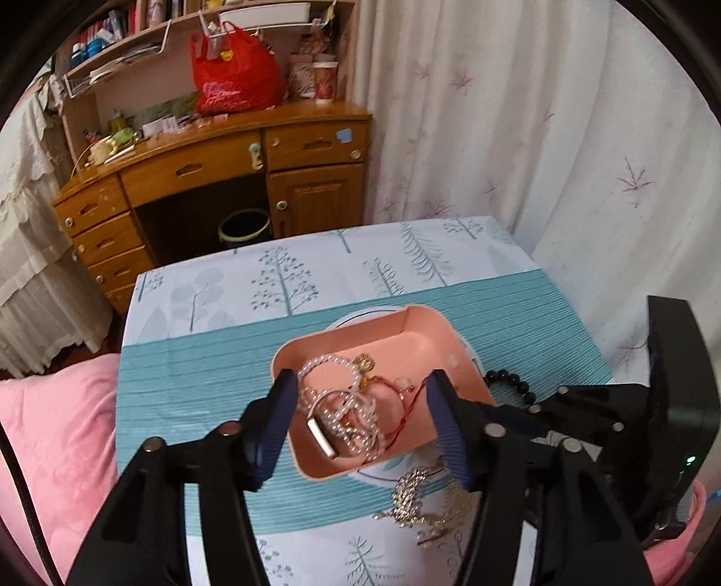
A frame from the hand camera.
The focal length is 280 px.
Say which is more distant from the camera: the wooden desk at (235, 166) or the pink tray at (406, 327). The wooden desk
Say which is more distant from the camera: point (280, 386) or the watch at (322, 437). The watch at (322, 437)
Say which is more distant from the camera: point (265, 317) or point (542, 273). Point (542, 273)
